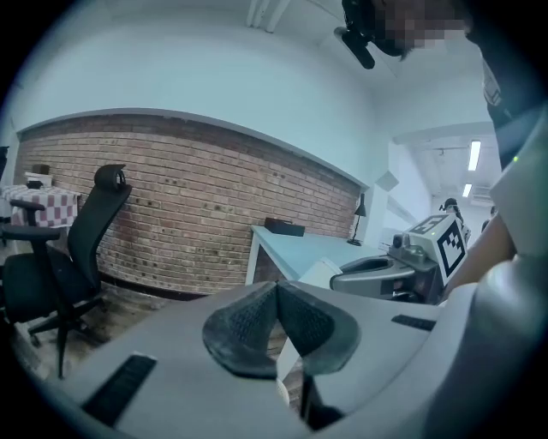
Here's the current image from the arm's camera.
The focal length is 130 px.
Given the spot at pixel (190,260) and the spot at pixel (167,155), return the one closer to the camera. The spot at pixel (167,155).
How far would I have to move to get from the spot at pixel (200,129) to the spot at pixel (190,260) in a straight line? Roughly 98.3 centimeters.
Could you figure out which of the spot at pixel (315,194) and the spot at pixel (170,141) is farther away? The spot at pixel (315,194).
Say which is nearer to the lens: the spot at pixel (211,271) or the spot at pixel (200,129). The spot at pixel (200,129).
Depth to the spot at pixel (309,108), please. Roughly 90.9 centimeters.
